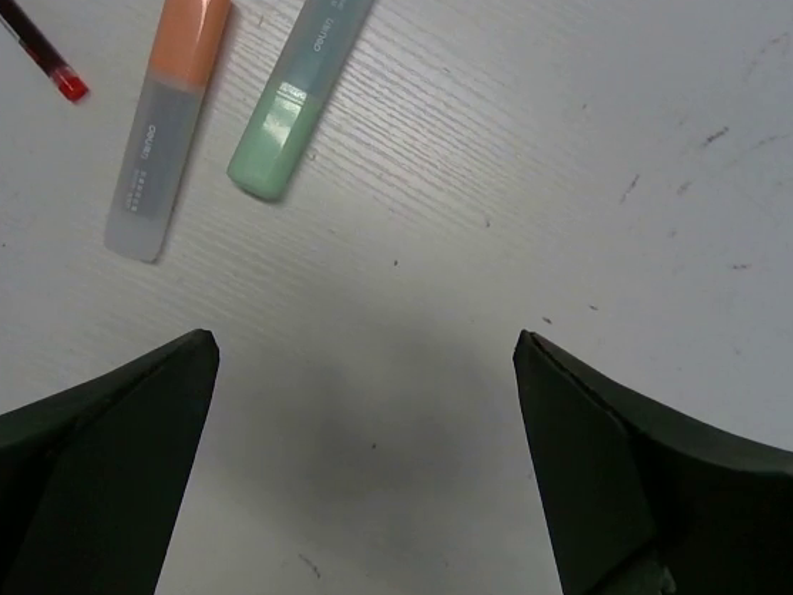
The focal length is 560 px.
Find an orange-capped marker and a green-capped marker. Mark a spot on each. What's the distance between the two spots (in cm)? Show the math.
Orange-capped marker: at (167, 113), depth ~ 22.5 cm
Green-capped marker: at (311, 64), depth ~ 22.4 cm
Offset in the image plane ~ 6.2 cm
Depth offset = 22.5 - 22.4 = 0.1 cm
Distance = sqrt(offset in the image plane**2 + depth offset**2) = sqrt(6.2**2 + 0.1**2) = 6.2 cm
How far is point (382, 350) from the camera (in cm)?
25.4
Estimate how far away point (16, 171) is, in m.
0.24
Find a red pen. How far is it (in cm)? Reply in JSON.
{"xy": [12, 23], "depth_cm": 22.7}
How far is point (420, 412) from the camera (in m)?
0.26
